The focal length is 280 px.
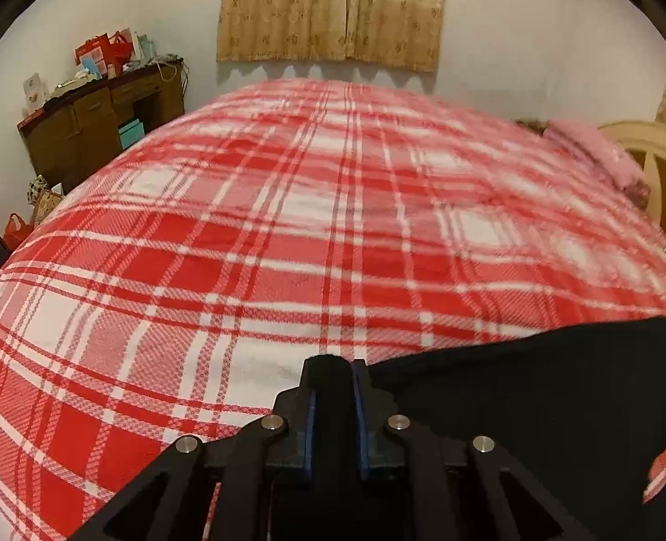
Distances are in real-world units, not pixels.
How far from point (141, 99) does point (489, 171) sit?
80.17 inches

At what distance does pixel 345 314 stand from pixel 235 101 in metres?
0.584

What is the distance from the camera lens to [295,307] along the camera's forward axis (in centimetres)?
15.7

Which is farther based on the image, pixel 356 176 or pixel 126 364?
pixel 356 176

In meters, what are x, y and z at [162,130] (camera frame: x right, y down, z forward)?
(-0.272, -0.233, 0.359)

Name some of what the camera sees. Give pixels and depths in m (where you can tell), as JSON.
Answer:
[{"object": "bed", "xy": [282, 253], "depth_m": 0.188}, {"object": "cluttered wooden desk", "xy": [99, 116]}]

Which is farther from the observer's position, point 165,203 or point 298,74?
point 298,74

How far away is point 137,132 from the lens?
4.639 ft

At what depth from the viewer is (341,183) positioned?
0.272 meters

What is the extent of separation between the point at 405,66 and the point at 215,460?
7.504 ft

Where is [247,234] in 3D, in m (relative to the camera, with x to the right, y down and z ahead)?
(-0.062, -0.027, 0.199)

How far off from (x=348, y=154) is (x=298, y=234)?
0.179m

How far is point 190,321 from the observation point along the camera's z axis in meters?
0.139

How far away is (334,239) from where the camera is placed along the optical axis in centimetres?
20.6

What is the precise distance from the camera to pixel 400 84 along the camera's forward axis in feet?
5.877

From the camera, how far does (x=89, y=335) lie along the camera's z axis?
0.386 feet

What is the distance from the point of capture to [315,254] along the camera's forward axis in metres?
0.191

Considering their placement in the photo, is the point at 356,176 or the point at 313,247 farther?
the point at 356,176
